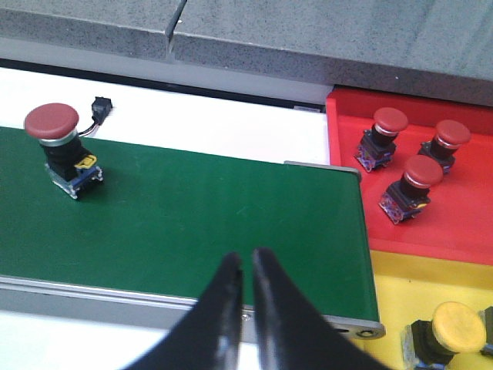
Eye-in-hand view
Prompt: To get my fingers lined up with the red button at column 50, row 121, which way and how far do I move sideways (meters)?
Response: left by 0.144 m

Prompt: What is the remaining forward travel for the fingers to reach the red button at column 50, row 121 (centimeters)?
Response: 17.4 cm

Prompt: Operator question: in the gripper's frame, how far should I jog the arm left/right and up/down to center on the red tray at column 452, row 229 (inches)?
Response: right by 8.9 in, down by 5.3 in

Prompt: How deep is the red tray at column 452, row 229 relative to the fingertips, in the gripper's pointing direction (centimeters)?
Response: 28.2 cm

